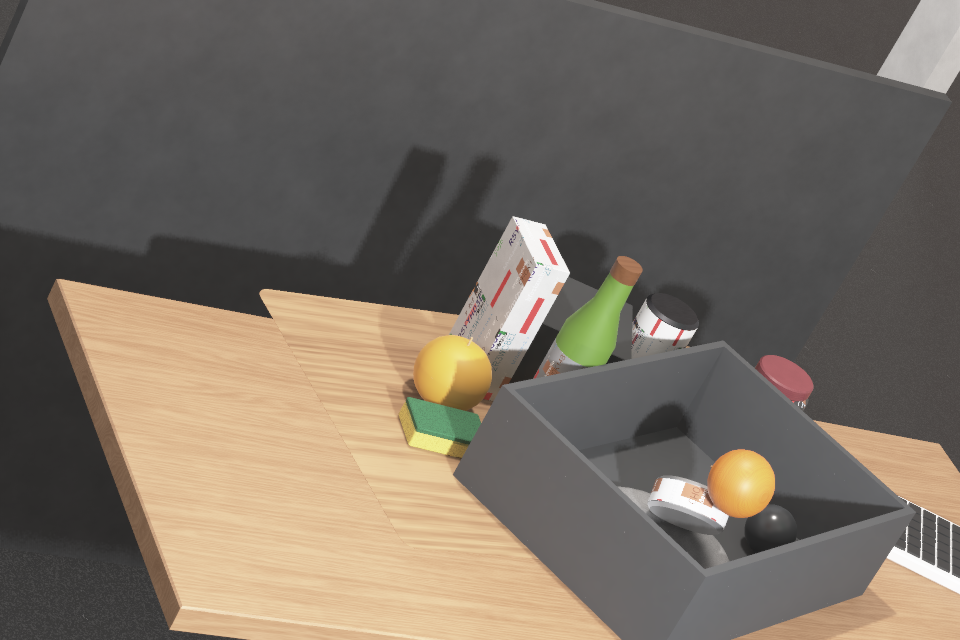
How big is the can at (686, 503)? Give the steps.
Actual span ≈ 8.3 cm
Opposite edges: (652, 491), (727, 519)
Span in the image = √((727 - 652)² + (519 - 491)²) = 80 px
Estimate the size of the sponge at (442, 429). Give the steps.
Actual span ≈ 7.7 cm
Opposite edges: (400, 419), (472, 437)
Span in the image = √((472 - 400)² + (437 - 419)²) = 74 px
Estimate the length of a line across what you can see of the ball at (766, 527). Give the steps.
Actual span ≈ 5.5 cm
Opposite edges: (745, 534), (794, 519)
Span in the image = √((794 - 745)² + (534 - 519)²) = 51 px
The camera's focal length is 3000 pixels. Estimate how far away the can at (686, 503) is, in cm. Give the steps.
Depth = focal length × actual span / span in the image = 3000 × 8.3 / 80 = 311.3 cm
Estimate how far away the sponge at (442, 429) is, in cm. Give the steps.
Depth = focal length × actual span / span in the image = 3000 × 7.7 / 74 = 312.2 cm
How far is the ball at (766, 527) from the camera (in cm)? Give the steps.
Depth = focal length × actual span / span in the image = 3000 × 5.5 / 51 = 323.5 cm
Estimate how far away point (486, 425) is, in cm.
307.0
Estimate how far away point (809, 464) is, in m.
3.296
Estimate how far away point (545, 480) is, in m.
3.030
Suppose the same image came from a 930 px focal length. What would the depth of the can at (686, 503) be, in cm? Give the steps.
Depth = focal length × actual span / span in the image = 930 × 8.3 / 80 = 96.5 cm
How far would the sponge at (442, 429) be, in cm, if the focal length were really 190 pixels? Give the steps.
Depth = focal length × actual span / span in the image = 190 × 7.7 / 74 = 19.8 cm
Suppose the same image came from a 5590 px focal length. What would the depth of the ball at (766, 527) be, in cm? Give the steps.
Depth = focal length × actual span / span in the image = 5590 × 5.5 / 51 = 602.8 cm
